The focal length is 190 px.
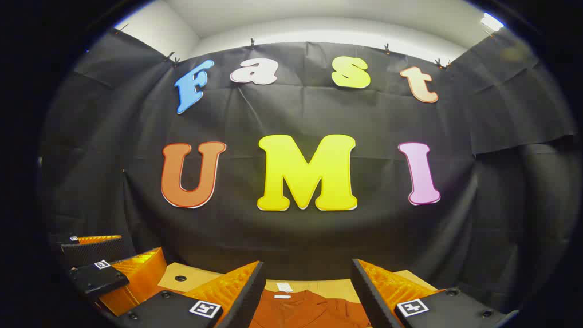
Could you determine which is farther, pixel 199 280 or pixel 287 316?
pixel 199 280

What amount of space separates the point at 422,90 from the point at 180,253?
5.087ft

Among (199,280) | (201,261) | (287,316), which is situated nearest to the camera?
(287,316)

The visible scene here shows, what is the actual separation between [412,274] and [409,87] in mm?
1059

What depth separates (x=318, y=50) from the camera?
818 millimetres

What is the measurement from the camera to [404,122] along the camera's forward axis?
28.39 inches

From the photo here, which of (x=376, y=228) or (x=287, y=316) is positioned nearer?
(x=287, y=316)

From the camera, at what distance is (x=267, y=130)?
719 mm

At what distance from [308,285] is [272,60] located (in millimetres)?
1172

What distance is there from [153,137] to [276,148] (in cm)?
63.2

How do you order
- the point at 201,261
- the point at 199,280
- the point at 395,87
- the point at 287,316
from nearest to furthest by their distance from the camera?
the point at 287,316, the point at 199,280, the point at 201,261, the point at 395,87

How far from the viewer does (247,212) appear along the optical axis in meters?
0.647

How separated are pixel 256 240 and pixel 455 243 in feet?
3.142

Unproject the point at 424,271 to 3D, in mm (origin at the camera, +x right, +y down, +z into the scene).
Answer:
(627, 566, 556)

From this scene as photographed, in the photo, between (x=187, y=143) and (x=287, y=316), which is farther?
(x=187, y=143)

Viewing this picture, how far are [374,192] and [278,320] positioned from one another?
59.9 cm

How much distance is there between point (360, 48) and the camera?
2.719 ft

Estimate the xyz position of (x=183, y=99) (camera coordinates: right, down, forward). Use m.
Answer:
(-0.536, -0.374, 0.746)

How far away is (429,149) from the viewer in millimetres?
675

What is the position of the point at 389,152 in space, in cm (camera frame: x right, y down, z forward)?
(39.5, -6.1, 67.7)

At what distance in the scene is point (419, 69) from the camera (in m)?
0.786

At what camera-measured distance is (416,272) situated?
0.564m

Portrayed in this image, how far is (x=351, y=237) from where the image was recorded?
0.607 m
